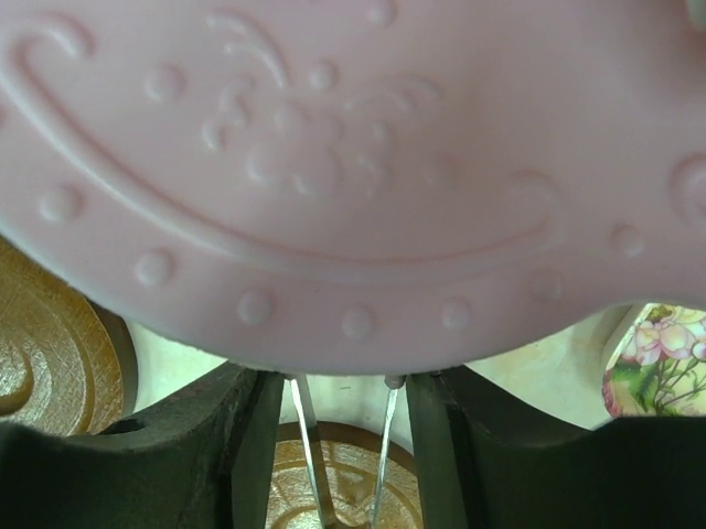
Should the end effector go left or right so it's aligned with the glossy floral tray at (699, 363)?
Right.
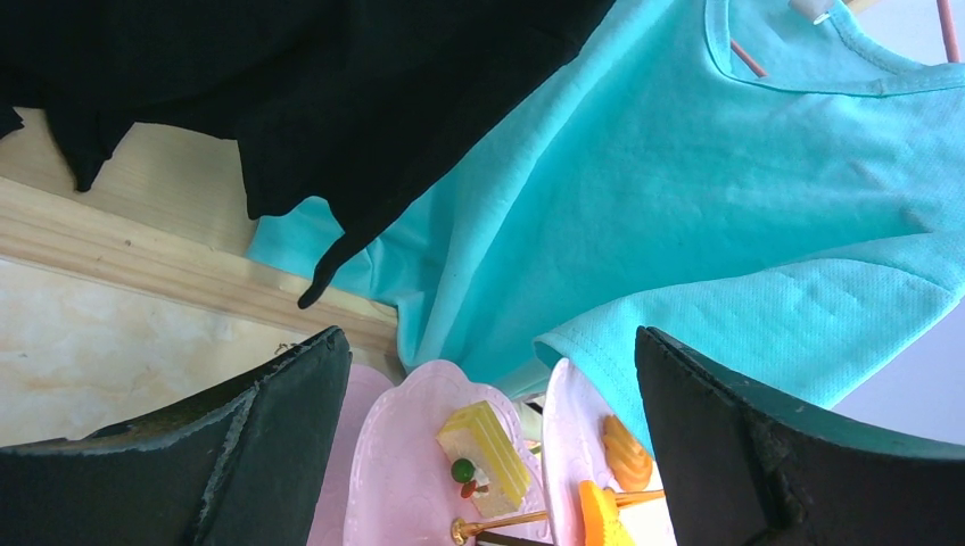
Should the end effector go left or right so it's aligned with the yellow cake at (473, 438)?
Left.
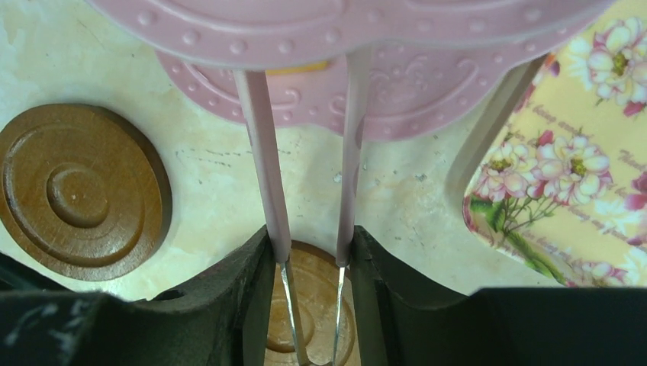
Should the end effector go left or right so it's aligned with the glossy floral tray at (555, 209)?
Right.
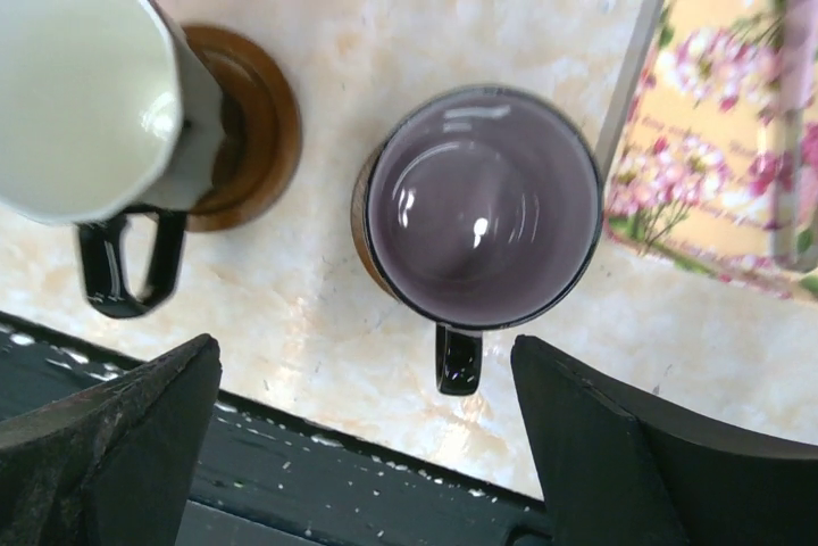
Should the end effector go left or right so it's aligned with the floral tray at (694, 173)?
Right.
